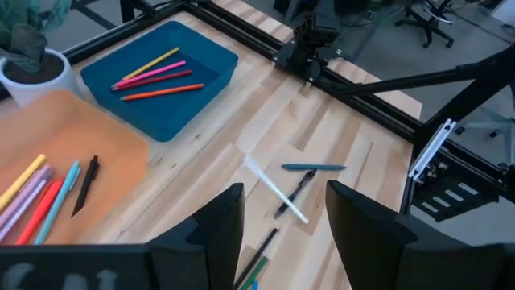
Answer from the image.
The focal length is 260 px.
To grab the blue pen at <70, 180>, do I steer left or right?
left
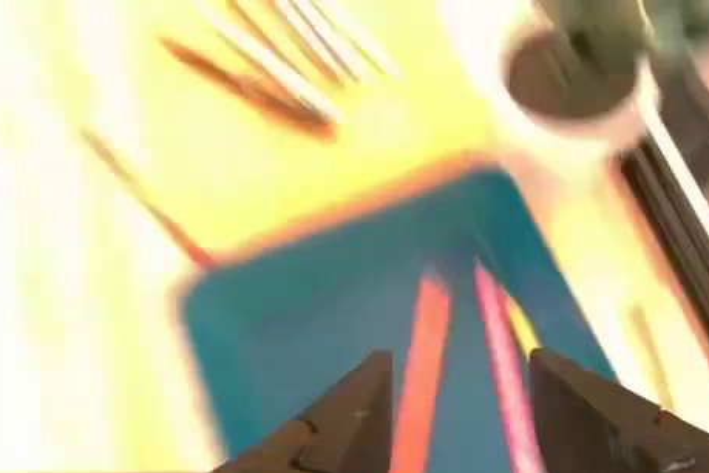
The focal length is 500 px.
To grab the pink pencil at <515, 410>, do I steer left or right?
right
